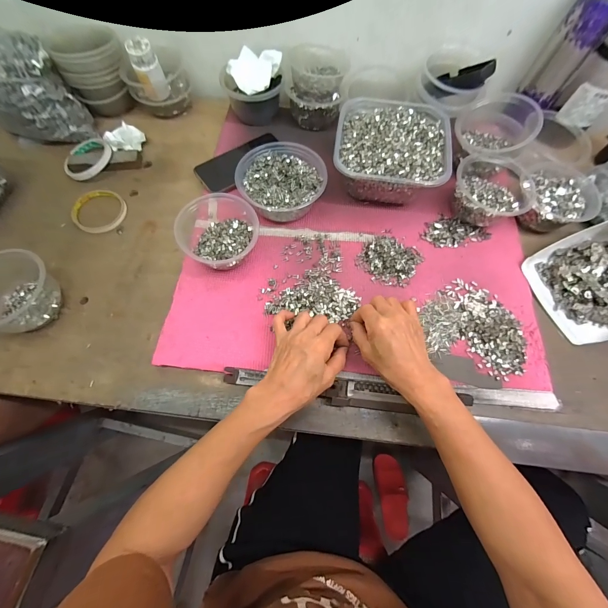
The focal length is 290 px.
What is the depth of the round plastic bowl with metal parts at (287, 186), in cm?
47.4
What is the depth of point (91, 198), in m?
0.49
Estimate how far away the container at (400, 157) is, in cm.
48.9
